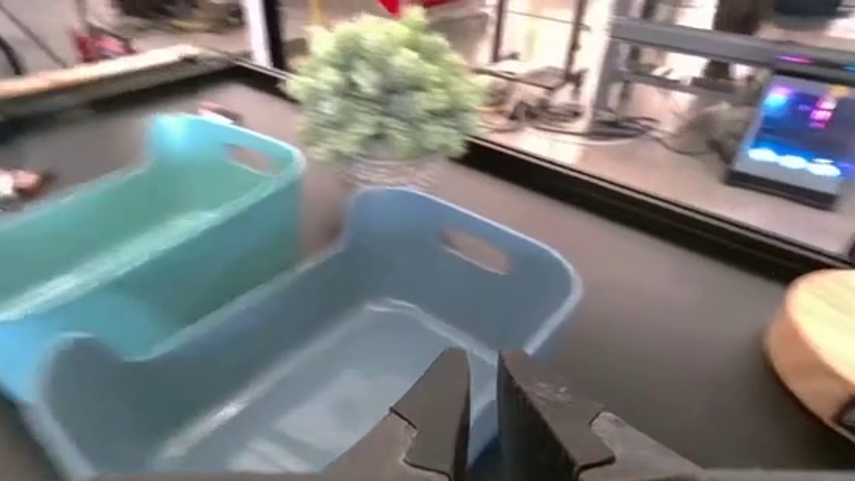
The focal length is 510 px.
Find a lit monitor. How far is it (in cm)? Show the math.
Position in the image: (799, 133)
Opposite edges: (790, 199), (823, 81)
Size in the image = sqrt((823 - 790)**2 + (199 - 81)**2) = 123 px
Actual size ~ 46.8 cm
Depth = focal length * actual size / size in the image = 510 * 46.8 / 123 = 194.0 cm
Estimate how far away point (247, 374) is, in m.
0.27
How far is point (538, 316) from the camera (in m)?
0.26
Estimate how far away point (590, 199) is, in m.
0.45
